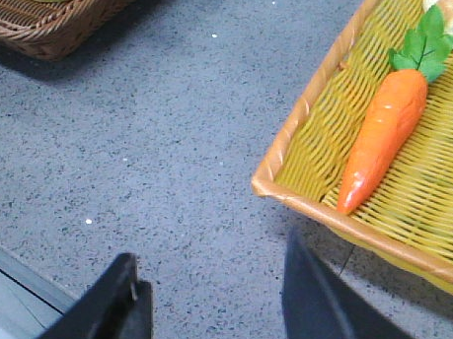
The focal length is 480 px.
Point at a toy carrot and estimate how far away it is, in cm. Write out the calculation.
Pixel: (397, 106)
Edge pixels: (372, 101), (417, 123)
Apparent size = sqrt((417 - 372)^2 + (123 - 101)^2) = 50 px
Real size ≈ 3.7 cm
Distance = focal length * real size / apparent size = 480 * 3.7 / 50 = 35.5 cm
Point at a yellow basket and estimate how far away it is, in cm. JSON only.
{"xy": [442, 217], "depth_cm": 34.6}
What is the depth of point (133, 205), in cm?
37.6
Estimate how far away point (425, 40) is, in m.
0.401
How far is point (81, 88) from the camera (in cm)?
46.5
